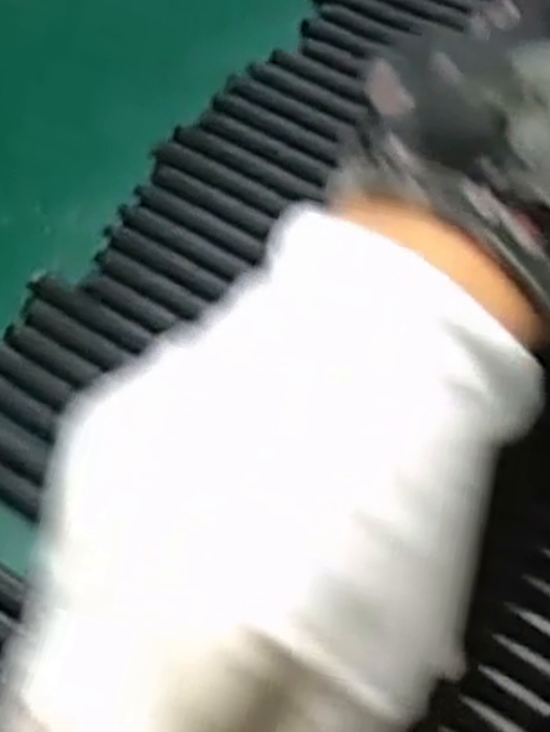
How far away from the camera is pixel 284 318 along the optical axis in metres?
0.221

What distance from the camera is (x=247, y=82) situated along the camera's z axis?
0.344 metres

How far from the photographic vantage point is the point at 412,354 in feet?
0.643

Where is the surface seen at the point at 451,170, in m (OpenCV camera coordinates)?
(0.033, -0.036, 0.204)

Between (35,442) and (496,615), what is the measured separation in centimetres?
12.5

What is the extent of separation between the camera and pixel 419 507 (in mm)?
195

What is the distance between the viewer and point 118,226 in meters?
0.329

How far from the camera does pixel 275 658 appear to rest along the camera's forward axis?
0.185 m

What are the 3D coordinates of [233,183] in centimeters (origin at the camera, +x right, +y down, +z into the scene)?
(-1.2, -5.4, 32.9)

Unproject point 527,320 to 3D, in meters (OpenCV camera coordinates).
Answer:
(0.047, -0.009, 0.205)

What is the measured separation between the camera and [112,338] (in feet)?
1.024

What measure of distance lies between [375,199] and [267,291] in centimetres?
3.0

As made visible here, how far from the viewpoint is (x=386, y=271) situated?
0.660 ft

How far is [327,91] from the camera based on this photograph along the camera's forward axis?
337 mm
